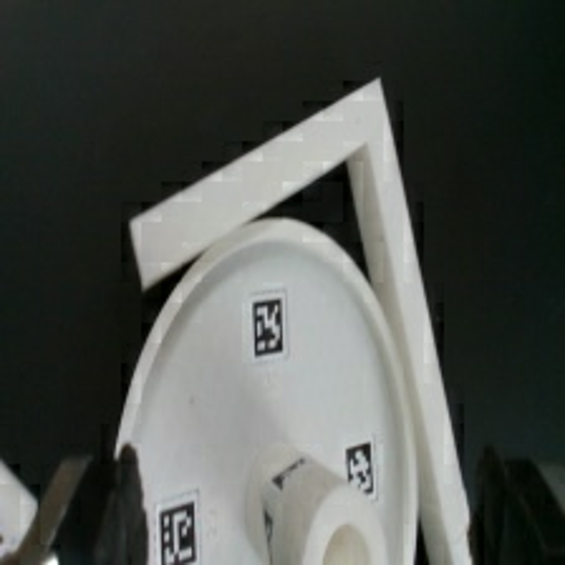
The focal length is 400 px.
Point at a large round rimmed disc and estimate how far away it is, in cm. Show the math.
Pixel: (273, 334)
Edge pixels: (129, 394), (401, 389)
Size in pixels = √((401 − 129)² + (394 − 389)²) = 272 px
Physical size ≈ 17.4 cm
Distance from the camera = focal length × physical size / size in pixels = 400 × 17.4 / 272 = 25.6 cm
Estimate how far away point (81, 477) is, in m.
0.075
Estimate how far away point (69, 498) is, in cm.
7.2
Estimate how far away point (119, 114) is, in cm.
24.0
